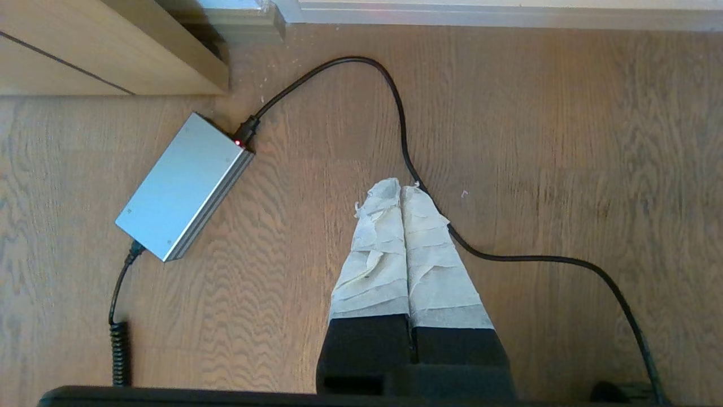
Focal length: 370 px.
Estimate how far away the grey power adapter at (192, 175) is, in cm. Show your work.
Real span ≈ 20.5 cm
Edges: (143, 245), (223, 133)
Span in the image = √((223 - 143)² + (245 - 133)²) = 138 px
Distance = focal length · real span / span in the image = 370 · 20.5 / 138 = 55.0 cm
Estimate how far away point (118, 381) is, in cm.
58.5
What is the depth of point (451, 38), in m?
0.57
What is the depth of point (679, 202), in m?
0.56
